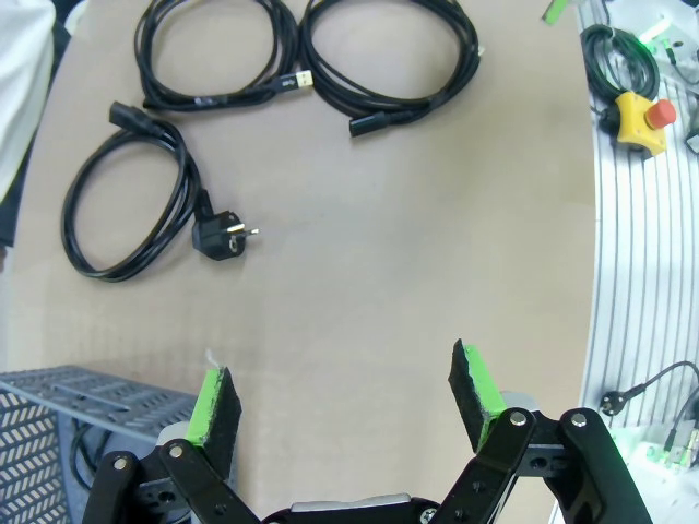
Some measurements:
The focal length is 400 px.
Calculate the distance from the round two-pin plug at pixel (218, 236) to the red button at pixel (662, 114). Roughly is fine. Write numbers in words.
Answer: Fifty-six centimetres.
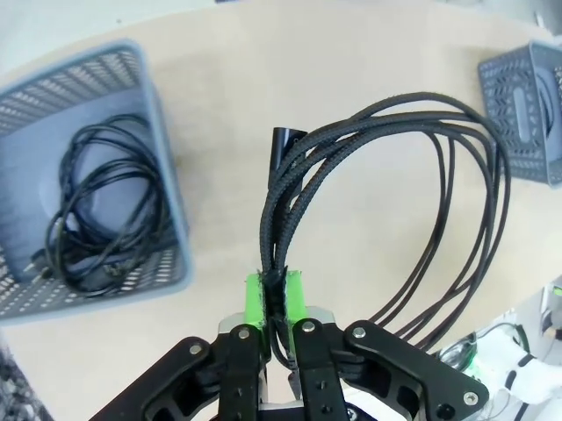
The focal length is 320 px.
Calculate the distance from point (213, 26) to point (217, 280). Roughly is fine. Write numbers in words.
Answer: Thirty-two centimetres.
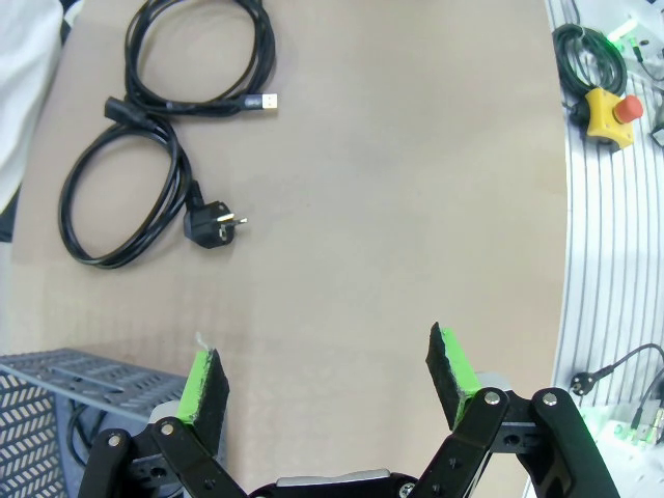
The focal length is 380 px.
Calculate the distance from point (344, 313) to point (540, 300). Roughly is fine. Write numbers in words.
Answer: Nineteen centimetres.
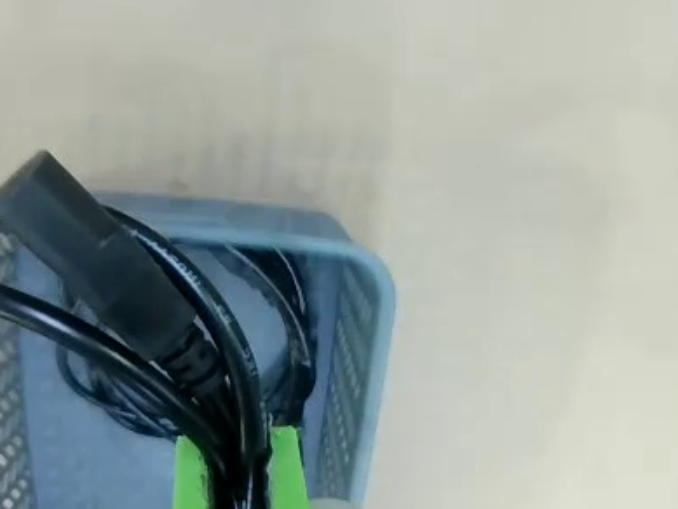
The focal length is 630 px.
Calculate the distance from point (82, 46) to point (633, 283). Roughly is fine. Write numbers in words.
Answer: Thirty-seven centimetres.
